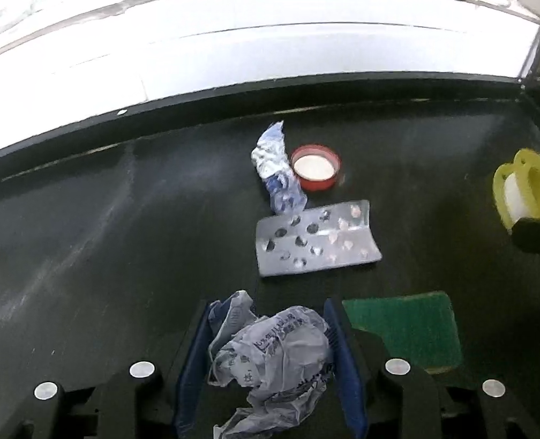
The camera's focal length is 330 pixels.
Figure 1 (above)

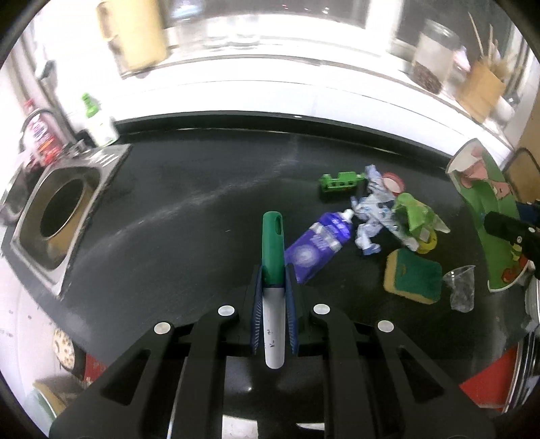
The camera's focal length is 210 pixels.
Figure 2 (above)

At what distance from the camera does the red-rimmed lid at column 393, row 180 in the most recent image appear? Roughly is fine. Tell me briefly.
It's 35 cm away.
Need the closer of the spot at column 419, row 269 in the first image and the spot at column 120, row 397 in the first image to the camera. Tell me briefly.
Going with the spot at column 120, row 397 in the first image.
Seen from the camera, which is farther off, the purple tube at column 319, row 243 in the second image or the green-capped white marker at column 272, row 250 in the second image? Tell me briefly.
My answer is the purple tube.
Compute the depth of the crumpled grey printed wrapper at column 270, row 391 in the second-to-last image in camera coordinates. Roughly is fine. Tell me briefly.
Approximately 9 cm.
